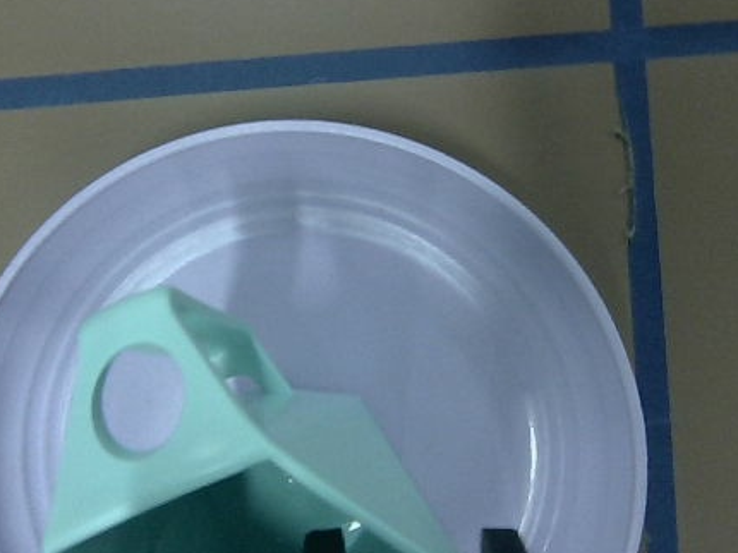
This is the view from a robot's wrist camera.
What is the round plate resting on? A tan surface with blue tape
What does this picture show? It shows a mint-green, angular plastic object over a pale round plate on a tan surface with blue tape lines.
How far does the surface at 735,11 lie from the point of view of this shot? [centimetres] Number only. 24.8
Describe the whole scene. A pale lavender plate with a raised rim rests on a tan surface marked with strips of blue tape. A mint-green plastic object with angled sides and a round hole is over the plate, with a darker green area inside it. Two dark tips show at the bottom edge of the view.
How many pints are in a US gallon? Eight pints
